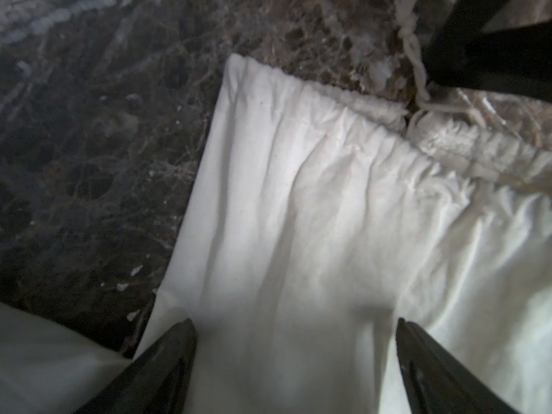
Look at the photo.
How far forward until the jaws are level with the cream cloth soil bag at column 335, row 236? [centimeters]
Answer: 1.8 centimetres
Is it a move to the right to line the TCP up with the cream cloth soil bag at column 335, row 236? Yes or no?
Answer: yes
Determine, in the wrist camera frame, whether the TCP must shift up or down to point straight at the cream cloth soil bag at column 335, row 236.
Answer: up
